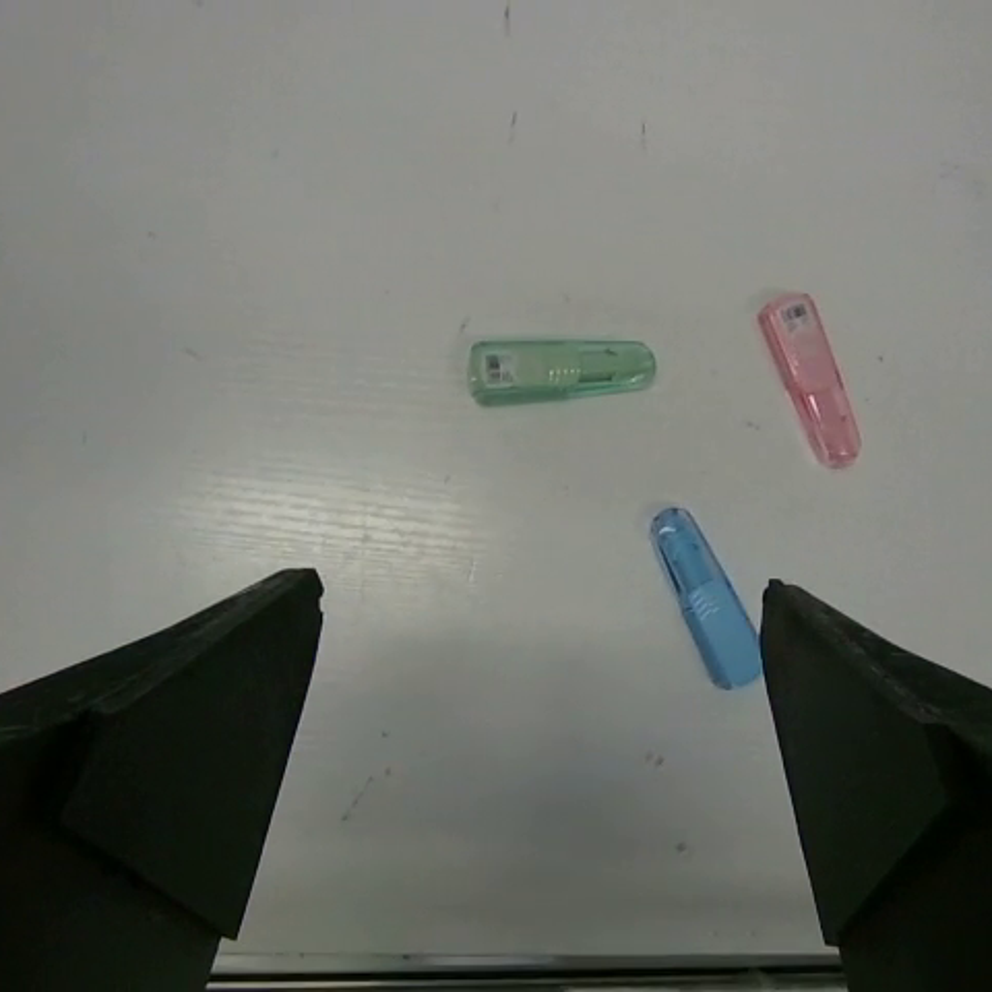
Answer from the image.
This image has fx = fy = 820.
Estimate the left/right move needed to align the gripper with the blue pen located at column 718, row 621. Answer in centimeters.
Roughly 7.1 centimeters to the right.

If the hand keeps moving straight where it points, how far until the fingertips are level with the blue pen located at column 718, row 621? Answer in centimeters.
About 10.6 centimeters along the axis.

